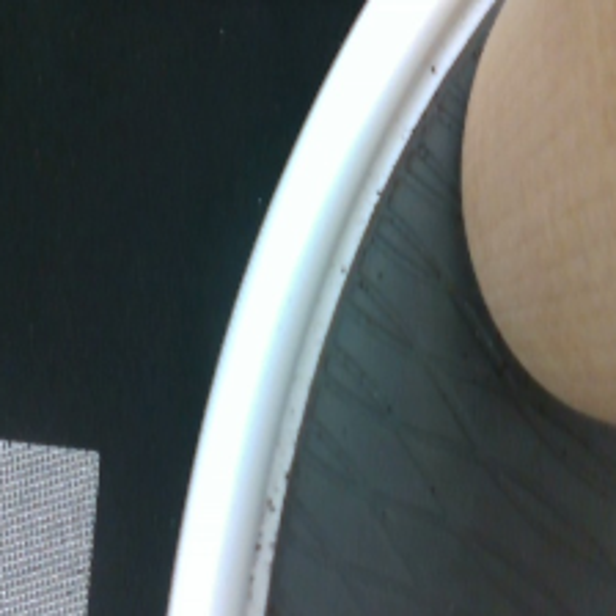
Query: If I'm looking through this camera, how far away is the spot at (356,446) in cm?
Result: about 12.7 cm
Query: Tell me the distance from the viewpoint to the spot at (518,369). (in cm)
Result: about 12.9 cm
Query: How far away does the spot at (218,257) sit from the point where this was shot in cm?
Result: about 30.8 cm
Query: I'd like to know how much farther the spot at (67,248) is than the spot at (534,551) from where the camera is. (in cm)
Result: about 18.1 cm
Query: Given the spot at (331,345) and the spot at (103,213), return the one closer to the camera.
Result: the spot at (331,345)
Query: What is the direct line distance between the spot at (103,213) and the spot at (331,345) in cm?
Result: about 21.1 cm
